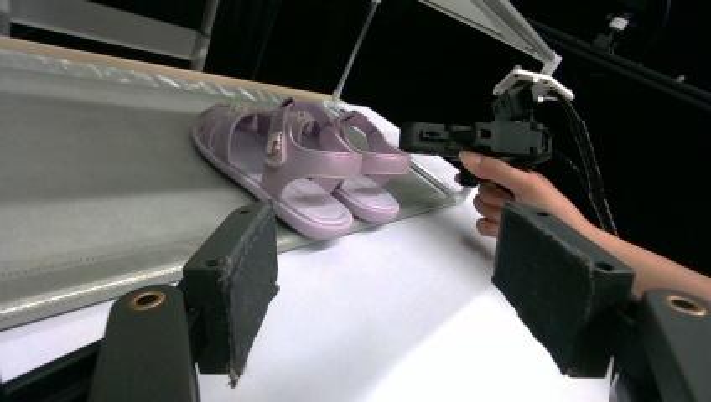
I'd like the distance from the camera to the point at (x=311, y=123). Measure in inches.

~11.5 inches

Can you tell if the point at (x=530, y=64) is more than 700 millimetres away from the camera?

yep

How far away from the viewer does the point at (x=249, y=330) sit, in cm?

~8.1 centimetres

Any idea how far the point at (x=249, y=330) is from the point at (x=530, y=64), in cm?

~132.5 centimetres

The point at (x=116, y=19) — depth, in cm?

~157.1 centimetres

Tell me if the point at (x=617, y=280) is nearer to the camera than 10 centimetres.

yep

